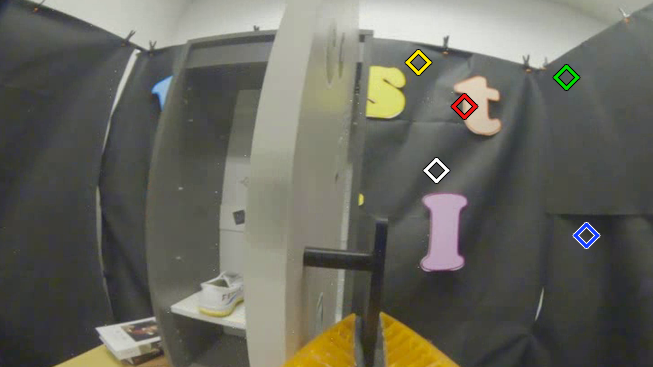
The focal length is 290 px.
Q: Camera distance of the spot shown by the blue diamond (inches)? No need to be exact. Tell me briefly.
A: 25 inches, roughly.
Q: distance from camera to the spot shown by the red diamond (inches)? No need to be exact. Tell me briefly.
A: I'd estimate 37 inches.
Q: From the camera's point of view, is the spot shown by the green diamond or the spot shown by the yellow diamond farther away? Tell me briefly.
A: Probably the spot shown by the yellow diamond.
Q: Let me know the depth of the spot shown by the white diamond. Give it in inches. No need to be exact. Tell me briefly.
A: The spot shown by the white diamond sits about 38 inches away.
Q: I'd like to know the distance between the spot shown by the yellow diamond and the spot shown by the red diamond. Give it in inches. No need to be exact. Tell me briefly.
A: Roughly 11 inches in a straight line.
